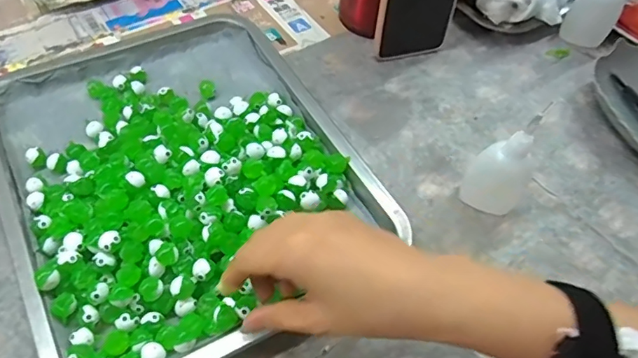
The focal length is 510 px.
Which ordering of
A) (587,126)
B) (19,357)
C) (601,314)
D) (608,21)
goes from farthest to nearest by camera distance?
(608,21) > (587,126) > (19,357) > (601,314)

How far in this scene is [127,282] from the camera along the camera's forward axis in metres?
0.327

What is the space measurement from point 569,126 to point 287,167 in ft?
0.886

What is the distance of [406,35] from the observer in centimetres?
53.1

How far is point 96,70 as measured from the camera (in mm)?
454

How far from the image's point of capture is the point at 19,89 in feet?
1.401

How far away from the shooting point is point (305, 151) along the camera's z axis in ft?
1.348

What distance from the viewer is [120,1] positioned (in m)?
0.531

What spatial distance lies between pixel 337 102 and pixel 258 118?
0.091 metres

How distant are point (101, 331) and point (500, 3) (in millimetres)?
459

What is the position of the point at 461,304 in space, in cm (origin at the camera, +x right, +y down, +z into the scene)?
(7.0, 6.3, 25.8)

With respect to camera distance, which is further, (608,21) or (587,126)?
(608,21)

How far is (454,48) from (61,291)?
433 mm

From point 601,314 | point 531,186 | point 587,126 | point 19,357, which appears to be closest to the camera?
point 601,314

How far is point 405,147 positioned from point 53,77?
1.043ft

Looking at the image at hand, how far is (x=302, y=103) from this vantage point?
0.443 metres

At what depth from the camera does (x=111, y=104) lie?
1.419 feet

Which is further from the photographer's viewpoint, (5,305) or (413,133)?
(413,133)

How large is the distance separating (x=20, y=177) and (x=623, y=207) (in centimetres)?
48.2

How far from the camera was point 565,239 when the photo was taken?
1.353 ft

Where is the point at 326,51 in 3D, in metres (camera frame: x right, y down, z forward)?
(0.006, -0.129, 0.518)

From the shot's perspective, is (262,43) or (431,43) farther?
(431,43)

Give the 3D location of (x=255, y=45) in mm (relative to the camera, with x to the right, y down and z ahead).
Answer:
(-61, -128, 485)
